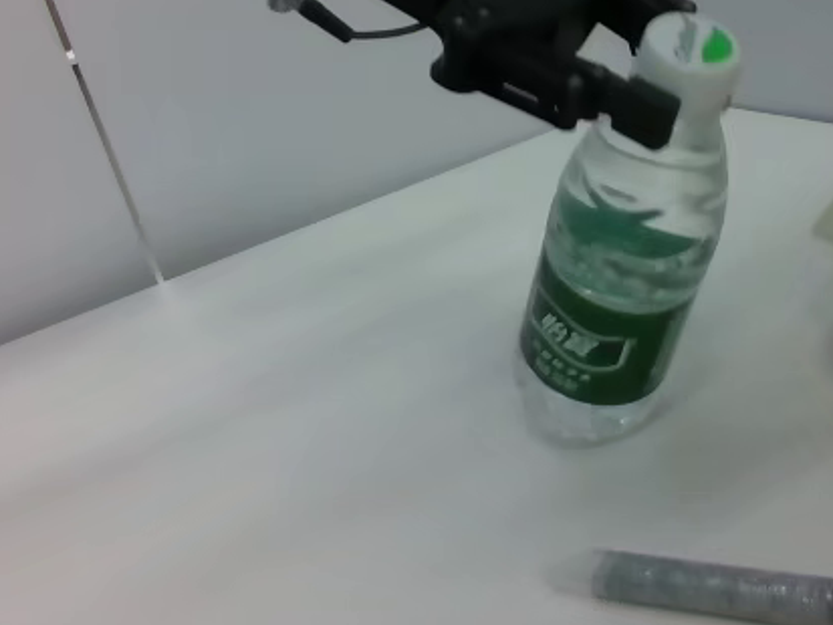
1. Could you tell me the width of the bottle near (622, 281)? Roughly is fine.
6cm.
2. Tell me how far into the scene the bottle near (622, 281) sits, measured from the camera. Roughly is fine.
43cm.
